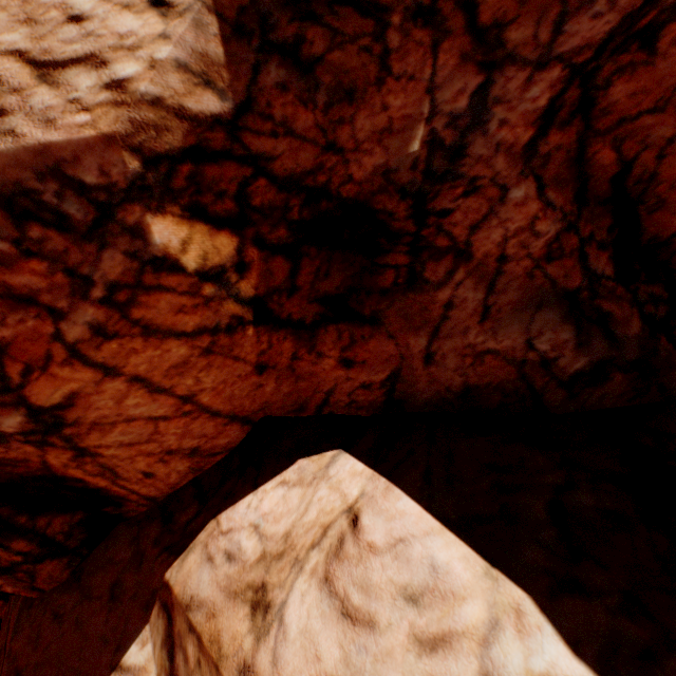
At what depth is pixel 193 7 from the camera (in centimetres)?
359

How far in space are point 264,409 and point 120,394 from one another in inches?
70.0

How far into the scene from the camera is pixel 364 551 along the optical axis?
3146 mm

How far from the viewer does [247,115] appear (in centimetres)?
392

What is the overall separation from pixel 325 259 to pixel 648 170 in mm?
3965

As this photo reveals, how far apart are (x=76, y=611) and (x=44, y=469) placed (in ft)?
7.23

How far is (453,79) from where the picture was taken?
13.1 feet

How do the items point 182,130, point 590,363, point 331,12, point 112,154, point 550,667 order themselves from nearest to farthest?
point 550,667
point 112,154
point 182,130
point 331,12
point 590,363

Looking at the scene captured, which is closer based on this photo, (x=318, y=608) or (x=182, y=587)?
(x=318, y=608)

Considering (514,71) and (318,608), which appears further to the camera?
(514,71)

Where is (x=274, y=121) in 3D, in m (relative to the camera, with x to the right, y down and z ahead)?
(-0.75, -2.55, 3.98)

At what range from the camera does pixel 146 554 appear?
4.68m

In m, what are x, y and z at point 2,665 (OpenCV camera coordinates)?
(-5.14, 5.02, 5.18)

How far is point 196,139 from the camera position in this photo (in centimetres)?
362

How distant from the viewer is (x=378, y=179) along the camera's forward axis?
423 cm

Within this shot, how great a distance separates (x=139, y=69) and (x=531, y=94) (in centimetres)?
428

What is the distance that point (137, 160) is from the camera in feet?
10.9

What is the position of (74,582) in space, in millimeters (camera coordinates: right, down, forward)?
(-3923, 3640, 5031)

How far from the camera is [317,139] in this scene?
13.4 feet

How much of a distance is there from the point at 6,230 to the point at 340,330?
146 inches

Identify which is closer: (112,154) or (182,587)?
(112,154)

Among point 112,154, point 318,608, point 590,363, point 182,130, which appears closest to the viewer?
point 318,608

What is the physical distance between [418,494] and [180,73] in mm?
5071
